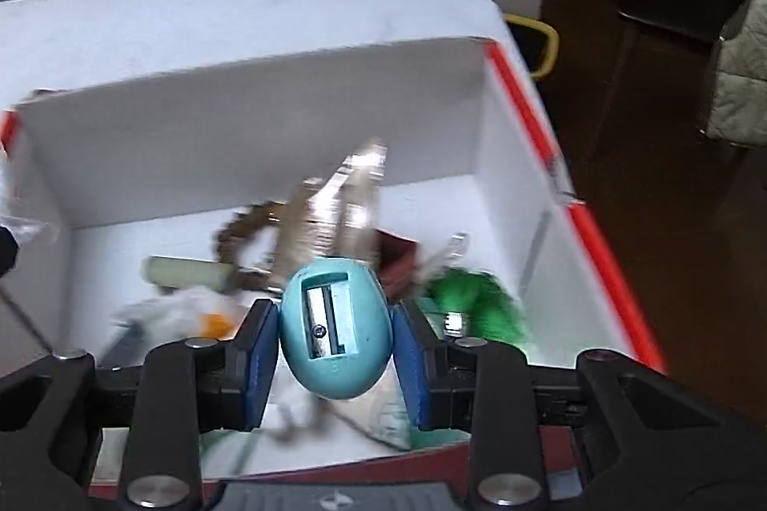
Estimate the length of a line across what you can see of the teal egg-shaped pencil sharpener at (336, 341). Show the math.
True size ~ 3.4 cm
Endpoints: (336, 258), (336, 399)
Apparent size = 399 - 258 = 141 px
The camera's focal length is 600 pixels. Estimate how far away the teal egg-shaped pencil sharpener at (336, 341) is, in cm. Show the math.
Distance = focal length * true size / apparent size = 600 * 3.4 / 141 = 14.5 cm
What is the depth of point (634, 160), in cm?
143.2
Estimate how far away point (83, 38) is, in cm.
54.2
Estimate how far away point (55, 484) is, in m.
0.053
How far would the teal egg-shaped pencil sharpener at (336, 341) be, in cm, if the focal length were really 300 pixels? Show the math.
Distance = focal length * true size / apparent size = 300 * 3.4 / 141 = 7.2 cm
